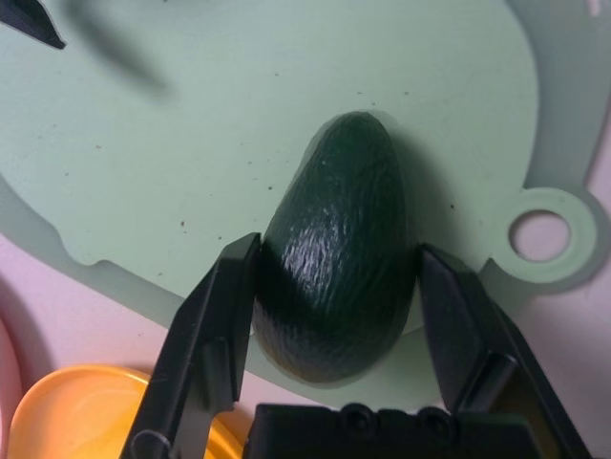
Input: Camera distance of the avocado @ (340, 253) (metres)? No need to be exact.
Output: Roughly 0.10 metres
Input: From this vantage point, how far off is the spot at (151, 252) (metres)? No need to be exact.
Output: Roughly 0.20 metres
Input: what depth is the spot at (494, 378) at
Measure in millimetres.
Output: Roughly 83 millimetres
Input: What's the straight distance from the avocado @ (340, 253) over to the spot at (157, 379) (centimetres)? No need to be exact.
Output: Roughly 5 centimetres
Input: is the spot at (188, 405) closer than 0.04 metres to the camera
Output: No
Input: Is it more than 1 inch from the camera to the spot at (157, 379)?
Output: Yes
